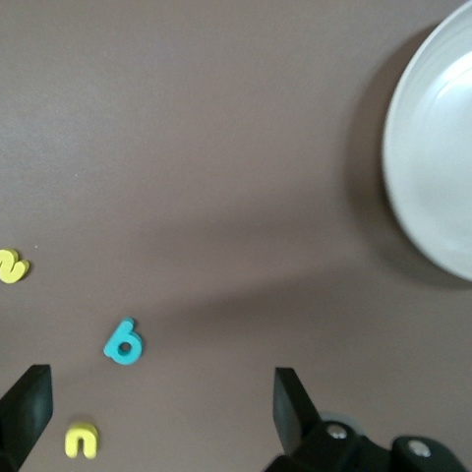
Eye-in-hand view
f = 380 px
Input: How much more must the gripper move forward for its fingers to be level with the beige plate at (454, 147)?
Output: I'd say 12 cm.
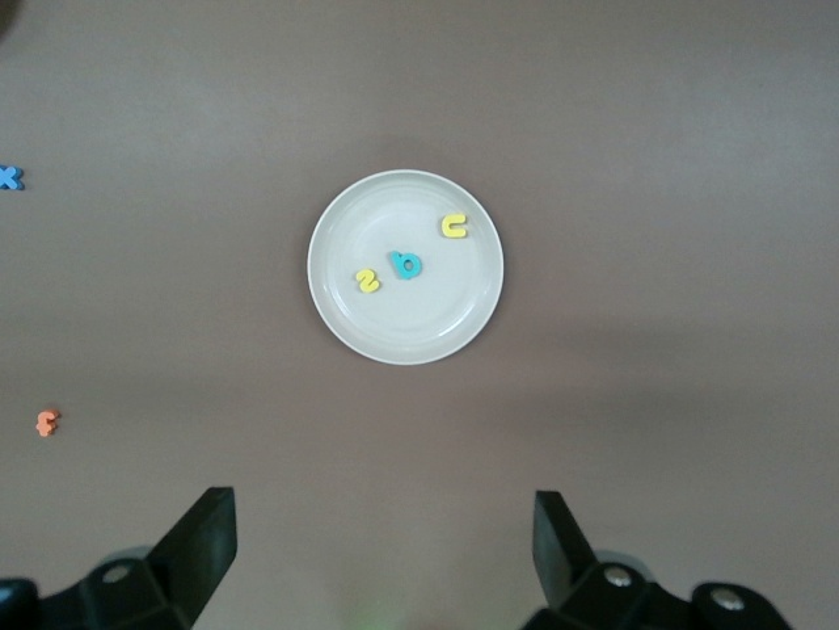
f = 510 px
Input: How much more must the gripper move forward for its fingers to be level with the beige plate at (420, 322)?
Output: I'd say 38 cm.
